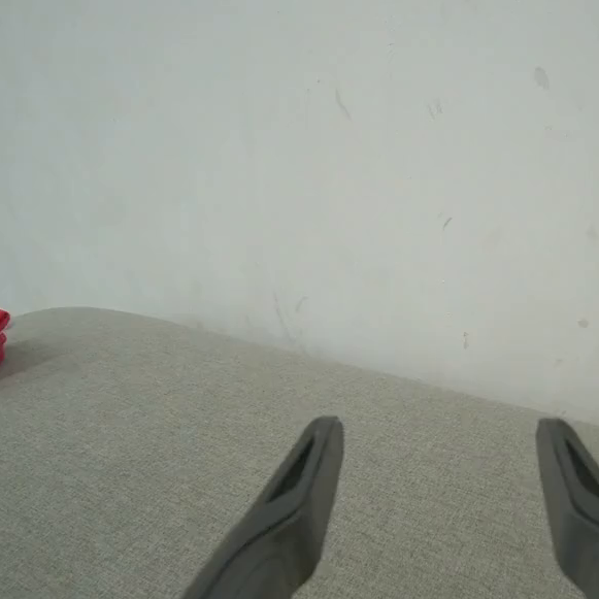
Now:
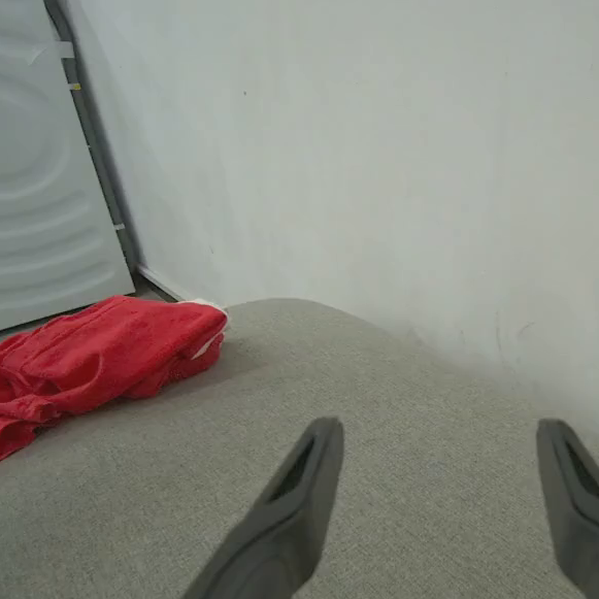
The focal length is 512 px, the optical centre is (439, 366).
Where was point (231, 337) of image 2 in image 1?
[11, 341]
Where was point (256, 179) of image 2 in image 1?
[4, 197]
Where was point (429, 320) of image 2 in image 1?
[215, 310]
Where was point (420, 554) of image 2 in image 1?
[223, 446]
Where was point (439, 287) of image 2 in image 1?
[219, 278]
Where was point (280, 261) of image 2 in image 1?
[46, 279]
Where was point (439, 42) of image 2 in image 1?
[184, 65]
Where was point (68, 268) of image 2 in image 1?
out of view
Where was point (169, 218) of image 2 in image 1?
out of view
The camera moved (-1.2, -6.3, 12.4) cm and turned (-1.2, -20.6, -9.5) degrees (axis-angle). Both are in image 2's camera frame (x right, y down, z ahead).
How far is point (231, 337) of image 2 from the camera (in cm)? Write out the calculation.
In image 1: (11, 341)
Lens distortion: too large to triangulate
Estimated depth ≈ 50.5 cm
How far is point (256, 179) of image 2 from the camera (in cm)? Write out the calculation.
In image 1: (4, 197)
Lens distortion: too large to triangulate
Estimated depth ≈ 86.1 cm
